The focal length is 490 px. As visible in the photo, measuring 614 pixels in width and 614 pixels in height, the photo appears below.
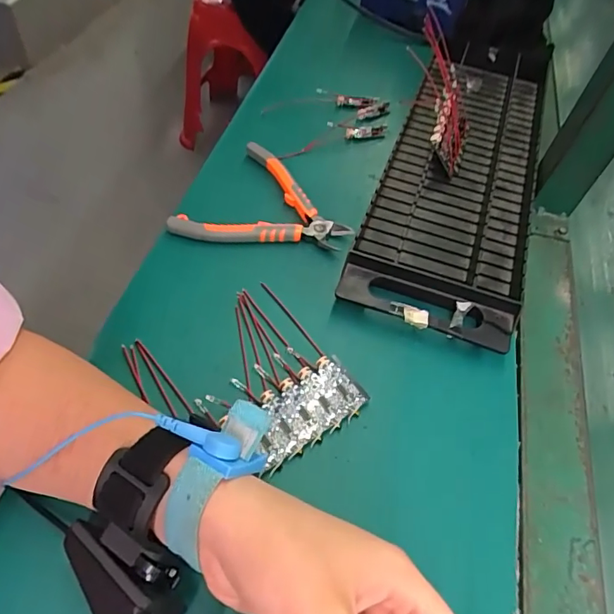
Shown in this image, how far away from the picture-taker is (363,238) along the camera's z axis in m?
0.428

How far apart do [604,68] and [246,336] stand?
13.15 inches

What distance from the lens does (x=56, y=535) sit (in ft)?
0.894

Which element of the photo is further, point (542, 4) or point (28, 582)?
point (542, 4)

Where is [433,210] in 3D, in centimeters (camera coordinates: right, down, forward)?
(11.9, -9.1, 46.0)

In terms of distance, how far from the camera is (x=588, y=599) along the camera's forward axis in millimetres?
281

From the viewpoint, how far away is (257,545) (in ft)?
0.616

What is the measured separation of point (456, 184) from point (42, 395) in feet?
1.295

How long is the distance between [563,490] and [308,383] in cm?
17.8

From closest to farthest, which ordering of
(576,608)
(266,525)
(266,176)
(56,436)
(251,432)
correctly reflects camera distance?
1. (266,525)
2. (251,432)
3. (56,436)
4. (576,608)
5. (266,176)

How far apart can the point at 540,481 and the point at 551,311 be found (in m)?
0.142

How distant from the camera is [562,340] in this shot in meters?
0.381

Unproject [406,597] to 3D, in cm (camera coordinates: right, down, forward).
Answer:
(4.0, 11.7, 19.7)

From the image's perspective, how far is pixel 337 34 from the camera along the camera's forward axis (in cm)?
61.0

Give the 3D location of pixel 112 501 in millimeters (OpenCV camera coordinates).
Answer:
(-88, 88, 223)

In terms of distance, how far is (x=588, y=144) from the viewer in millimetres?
392

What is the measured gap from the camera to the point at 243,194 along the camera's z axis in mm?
444

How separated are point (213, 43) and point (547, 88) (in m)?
1.172

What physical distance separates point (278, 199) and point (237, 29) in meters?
1.175

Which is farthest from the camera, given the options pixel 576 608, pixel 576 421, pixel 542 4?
pixel 542 4

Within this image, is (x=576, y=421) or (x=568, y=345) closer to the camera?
(x=576, y=421)

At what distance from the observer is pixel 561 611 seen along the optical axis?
10.86 inches

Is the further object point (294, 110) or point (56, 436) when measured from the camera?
point (294, 110)
